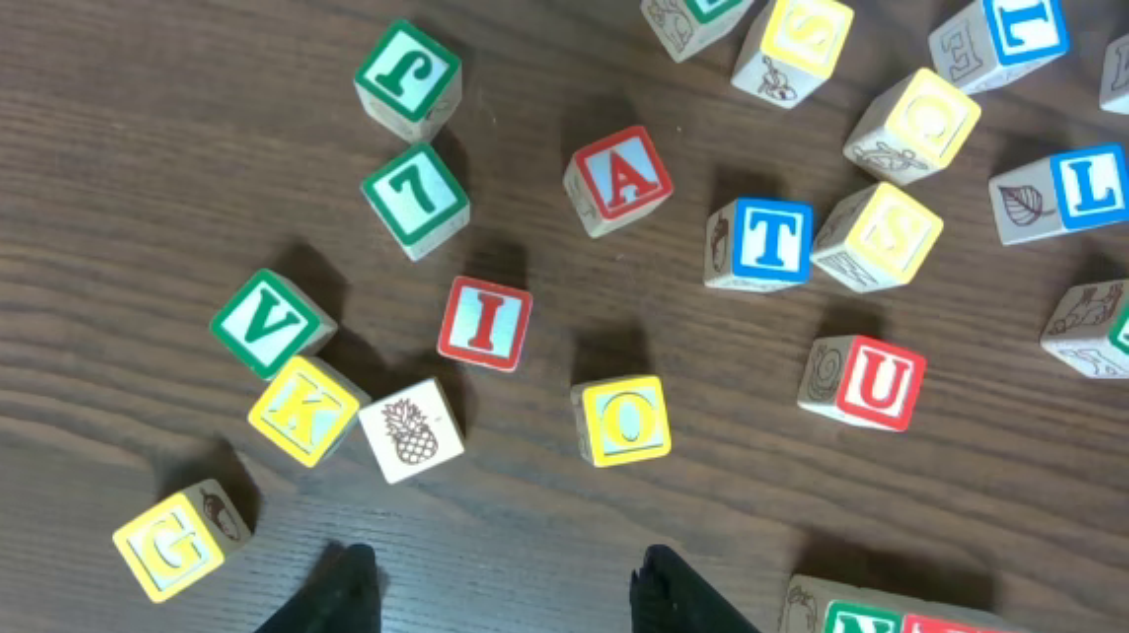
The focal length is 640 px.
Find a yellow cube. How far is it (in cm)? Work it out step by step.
Pixel: (881, 229)
Opposite edges: (846, 285), (905, 196)
Size in pixels = √((905 − 846)² + (285 − 196)²) = 107 px
Physical size ≈ 4.0 cm
Depth = focal length × physical size / size in pixels = 640 × 4.0 / 107 = 23.9 cm
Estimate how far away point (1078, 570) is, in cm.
27.4
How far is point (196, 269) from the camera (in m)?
0.260
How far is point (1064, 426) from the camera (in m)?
0.275
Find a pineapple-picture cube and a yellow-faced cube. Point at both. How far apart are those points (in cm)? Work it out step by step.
Pineapple-picture cube: at (407, 421), depth ≈ 23.2 cm
Yellow-faced cube: at (618, 405), depth ≈ 23.7 cm
Gap in the image plane ≈ 7.7 cm
Depth gap = 23.7 − 23.2 = 0.5 cm
Distance = √(gap in the image plane² + depth gap²) = √(7.7² + 0.5²) = 7.7 cm
